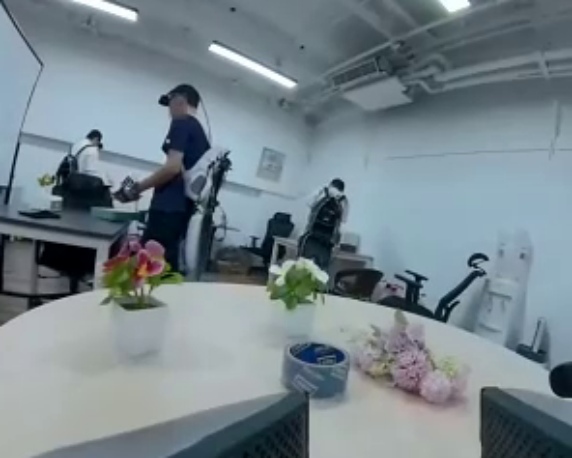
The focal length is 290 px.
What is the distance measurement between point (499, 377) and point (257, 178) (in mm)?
5445

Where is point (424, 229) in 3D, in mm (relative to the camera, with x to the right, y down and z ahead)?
(1617, -19, 3210)

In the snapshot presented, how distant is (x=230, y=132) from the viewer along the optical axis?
17.379 ft

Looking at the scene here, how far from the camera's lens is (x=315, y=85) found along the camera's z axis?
4908 millimetres

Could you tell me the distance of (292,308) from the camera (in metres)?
0.54

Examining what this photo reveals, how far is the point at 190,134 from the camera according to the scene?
198.3 centimetres

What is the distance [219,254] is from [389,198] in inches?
121.67

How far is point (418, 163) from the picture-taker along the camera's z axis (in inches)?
137.13

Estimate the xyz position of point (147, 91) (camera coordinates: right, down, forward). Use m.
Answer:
(-2.244, -2.104, 4.583)

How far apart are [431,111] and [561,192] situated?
2.10m

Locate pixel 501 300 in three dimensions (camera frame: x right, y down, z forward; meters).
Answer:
(1.781, 0.605, 1.955)

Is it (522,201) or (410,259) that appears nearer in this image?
(522,201)

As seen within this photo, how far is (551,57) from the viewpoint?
1627 mm

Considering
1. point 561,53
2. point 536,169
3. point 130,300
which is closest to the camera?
point 130,300

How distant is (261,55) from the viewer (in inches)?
175.51

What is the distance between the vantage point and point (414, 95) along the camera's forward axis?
3542mm

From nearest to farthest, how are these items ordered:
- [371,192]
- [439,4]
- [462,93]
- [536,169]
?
[536,169], [439,4], [462,93], [371,192]

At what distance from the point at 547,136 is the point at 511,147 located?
0.41m

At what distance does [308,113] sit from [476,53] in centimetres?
363.1

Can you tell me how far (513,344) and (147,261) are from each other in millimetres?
2773

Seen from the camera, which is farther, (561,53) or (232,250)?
(232,250)

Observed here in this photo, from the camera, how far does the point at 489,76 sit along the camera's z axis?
2328 millimetres

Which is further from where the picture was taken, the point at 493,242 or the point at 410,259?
the point at 410,259
